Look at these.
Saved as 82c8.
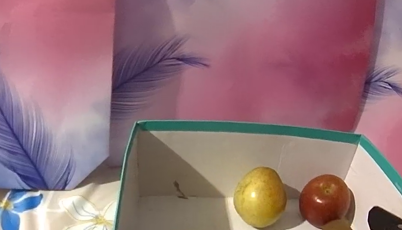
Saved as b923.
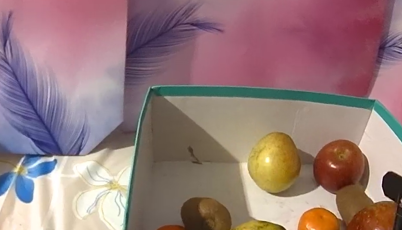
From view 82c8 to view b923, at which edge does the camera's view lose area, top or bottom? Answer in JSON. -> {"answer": "top"}
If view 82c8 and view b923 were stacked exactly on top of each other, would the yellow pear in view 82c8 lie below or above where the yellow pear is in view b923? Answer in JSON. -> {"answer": "below"}
